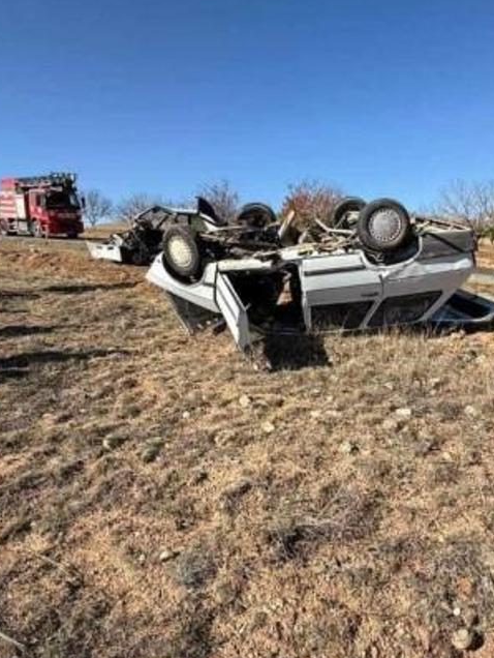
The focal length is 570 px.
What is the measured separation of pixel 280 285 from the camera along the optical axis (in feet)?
20.6

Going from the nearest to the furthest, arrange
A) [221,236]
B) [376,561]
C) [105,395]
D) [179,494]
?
[376,561]
[179,494]
[105,395]
[221,236]

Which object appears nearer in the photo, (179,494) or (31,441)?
(179,494)

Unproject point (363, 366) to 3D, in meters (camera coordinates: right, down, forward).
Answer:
(1.05, 0.34, 5.12)

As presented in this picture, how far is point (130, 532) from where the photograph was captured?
2.78 meters

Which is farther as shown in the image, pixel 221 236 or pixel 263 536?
pixel 221 236

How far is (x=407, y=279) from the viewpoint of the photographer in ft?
18.3

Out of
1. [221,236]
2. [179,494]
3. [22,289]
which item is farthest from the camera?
[22,289]

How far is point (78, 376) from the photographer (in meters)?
5.17

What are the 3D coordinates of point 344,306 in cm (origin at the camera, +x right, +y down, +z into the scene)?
(97, -22, 562)

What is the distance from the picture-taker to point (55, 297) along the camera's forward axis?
874 centimetres

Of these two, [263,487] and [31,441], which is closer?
[263,487]

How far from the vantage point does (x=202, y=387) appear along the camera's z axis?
15.8 ft

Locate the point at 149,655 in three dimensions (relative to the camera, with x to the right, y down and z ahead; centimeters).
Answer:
(-34, 115, 201)

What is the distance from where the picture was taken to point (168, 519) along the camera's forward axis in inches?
113

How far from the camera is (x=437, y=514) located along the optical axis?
2829mm

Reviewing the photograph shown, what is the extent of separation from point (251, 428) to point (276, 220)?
14.0 feet

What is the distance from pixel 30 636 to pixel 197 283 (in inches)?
162

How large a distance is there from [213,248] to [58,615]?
4.69 m

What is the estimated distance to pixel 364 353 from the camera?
17.8 feet

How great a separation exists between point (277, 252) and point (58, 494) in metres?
3.36

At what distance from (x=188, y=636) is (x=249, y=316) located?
447 cm

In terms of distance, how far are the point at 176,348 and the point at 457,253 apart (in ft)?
9.93
